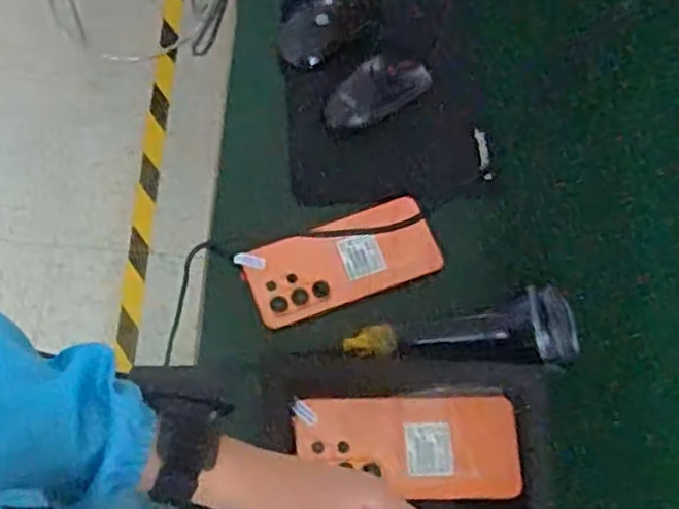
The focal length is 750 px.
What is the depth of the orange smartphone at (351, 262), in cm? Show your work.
Opposite edges: (251, 295), (431, 230)
True size parallel to the image plane ≈ 17.2 cm
Size in the image = √((431 − 251)² + (295 − 230)²) = 191 px
Depth = focal length × true size / size in the image = 750 × 17.2 / 191 = 67.5 cm
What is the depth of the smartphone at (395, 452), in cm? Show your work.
Opposite edges: (294, 451), (519, 445)
True size parallel to the image plane ≈ 17.4 cm
Size in the image = √((519 − 294)² + (451 − 445)²) = 225 px
Depth = focal length × true size / size in the image = 750 × 17.4 / 225 = 58.0 cm
